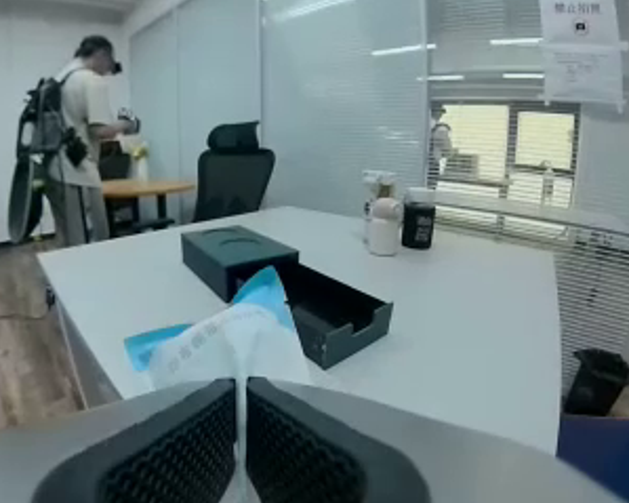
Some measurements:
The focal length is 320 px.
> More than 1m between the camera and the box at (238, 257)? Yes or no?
no
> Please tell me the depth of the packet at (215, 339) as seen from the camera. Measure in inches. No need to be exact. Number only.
5
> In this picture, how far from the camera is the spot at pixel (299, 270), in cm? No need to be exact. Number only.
57
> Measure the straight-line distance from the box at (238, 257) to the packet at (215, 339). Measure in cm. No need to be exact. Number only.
41
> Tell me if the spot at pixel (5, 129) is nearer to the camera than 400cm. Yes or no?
yes
